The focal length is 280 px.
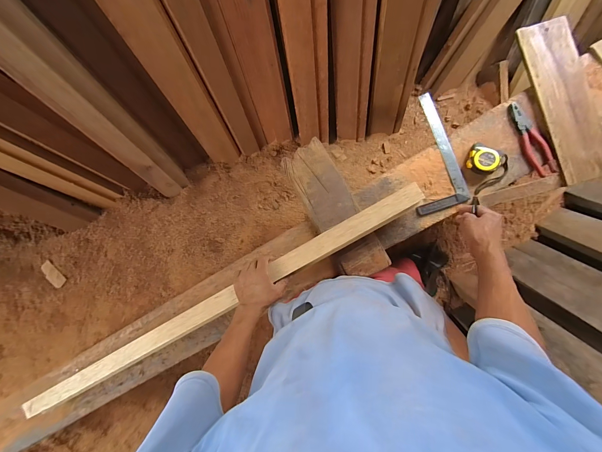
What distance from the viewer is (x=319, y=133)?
957mm

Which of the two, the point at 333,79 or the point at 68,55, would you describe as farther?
the point at 333,79

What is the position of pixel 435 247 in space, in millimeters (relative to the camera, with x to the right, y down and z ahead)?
(575, 90, 1180)

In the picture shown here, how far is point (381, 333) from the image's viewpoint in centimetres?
35.6

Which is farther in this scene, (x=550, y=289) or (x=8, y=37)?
(x=550, y=289)

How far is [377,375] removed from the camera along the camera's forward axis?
278mm

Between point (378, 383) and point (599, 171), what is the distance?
76.1 centimetres

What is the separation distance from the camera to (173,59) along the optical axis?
634 mm

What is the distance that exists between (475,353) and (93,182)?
3.584 feet

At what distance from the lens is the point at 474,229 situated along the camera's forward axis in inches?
21.21

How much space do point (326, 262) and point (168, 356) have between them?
1.771 ft

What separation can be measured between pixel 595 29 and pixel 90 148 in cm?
160.2

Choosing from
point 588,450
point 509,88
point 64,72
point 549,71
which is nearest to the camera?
point 588,450

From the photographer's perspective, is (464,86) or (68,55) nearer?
(68,55)

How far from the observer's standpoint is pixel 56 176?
2.758 feet

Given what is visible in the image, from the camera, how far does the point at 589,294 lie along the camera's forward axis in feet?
2.792

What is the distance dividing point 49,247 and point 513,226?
1762 millimetres

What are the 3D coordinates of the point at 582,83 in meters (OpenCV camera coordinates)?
(0.656, -0.331, 0.644)

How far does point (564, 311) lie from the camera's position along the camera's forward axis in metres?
0.852

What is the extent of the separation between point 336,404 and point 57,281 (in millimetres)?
1033

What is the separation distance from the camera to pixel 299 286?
76.2cm

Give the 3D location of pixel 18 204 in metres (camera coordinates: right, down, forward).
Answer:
(-0.915, -0.070, 0.895)

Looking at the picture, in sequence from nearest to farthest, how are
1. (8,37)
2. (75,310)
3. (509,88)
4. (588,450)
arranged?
(588,450), (8,37), (75,310), (509,88)
